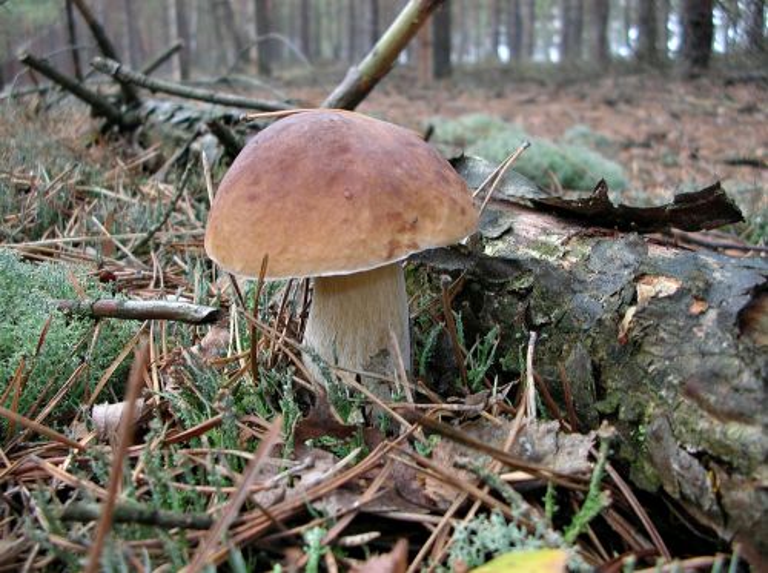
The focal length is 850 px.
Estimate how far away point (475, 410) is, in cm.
46.3
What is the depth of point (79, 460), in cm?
46.0
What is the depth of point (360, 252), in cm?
43.4
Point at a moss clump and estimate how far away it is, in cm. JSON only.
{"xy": [539, 155], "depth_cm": 98.6}
